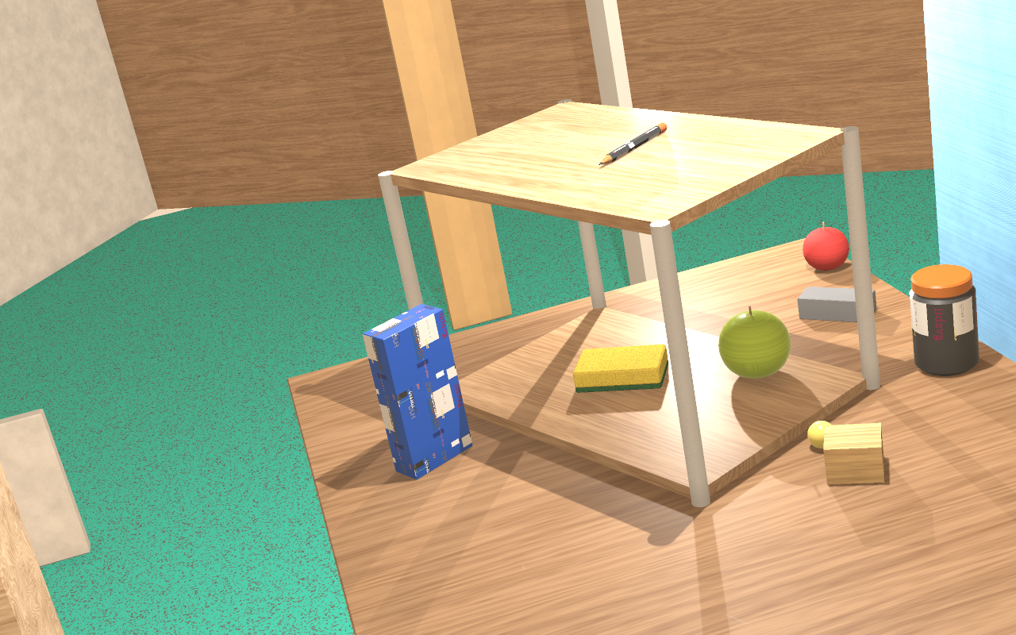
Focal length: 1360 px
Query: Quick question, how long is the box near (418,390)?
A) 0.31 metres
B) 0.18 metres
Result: B
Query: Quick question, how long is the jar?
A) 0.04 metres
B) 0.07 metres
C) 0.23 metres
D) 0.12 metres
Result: D
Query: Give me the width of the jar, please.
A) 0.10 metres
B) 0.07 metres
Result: B
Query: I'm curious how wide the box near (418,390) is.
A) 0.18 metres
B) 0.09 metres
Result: B
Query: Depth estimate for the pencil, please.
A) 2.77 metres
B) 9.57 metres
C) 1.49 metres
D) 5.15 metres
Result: C
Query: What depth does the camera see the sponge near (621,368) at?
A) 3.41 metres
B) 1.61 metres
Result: B
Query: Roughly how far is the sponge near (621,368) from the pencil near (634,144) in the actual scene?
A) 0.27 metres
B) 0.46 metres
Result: A
